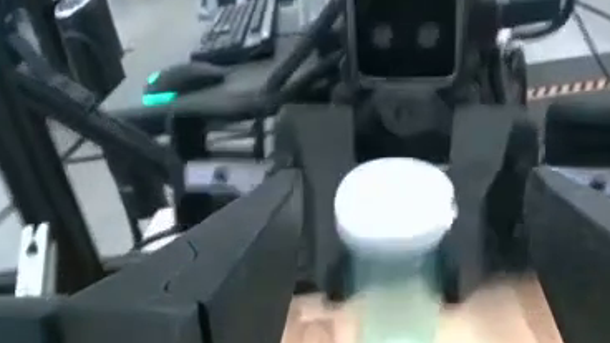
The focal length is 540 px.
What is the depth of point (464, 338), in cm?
39.9
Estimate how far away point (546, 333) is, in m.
0.394
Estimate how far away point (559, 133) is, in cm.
19.9
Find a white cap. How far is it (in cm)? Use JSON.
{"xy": [395, 199], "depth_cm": 12.0}
